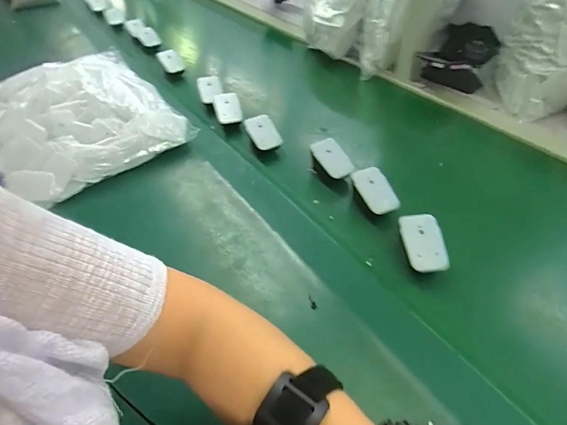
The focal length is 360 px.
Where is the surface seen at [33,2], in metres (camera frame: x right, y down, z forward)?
(-0.686, -0.579, 1.000)

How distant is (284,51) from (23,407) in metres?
0.850

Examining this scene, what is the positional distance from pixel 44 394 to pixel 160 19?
1.273 meters

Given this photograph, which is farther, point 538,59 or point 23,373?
point 538,59

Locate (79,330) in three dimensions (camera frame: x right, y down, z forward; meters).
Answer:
(-0.119, 0.069, 0.211)

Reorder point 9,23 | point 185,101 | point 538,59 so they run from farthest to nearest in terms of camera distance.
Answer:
point 9,23 > point 185,101 > point 538,59

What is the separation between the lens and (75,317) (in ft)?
0.686

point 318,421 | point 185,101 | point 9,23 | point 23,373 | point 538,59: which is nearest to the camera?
point 23,373

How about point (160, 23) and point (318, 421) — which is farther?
point (160, 23)

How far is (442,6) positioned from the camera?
0.656 m

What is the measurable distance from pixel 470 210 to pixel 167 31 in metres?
1.083

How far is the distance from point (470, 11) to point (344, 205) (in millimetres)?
494

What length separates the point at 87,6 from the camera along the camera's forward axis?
100.1cm

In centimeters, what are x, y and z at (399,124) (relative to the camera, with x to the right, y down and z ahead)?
(23.3, -17.8, 73.2)

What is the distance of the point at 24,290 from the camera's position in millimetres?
194

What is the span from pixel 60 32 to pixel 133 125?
0.705 metres

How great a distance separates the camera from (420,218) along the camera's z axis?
42.8cm

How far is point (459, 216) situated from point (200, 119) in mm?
559

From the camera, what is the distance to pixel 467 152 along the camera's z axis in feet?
2.146

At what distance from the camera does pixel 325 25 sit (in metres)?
0.737

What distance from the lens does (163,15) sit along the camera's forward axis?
1.166 metres

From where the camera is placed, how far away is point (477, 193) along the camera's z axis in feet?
2.315

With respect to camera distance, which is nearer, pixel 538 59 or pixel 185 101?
pixel 538 59
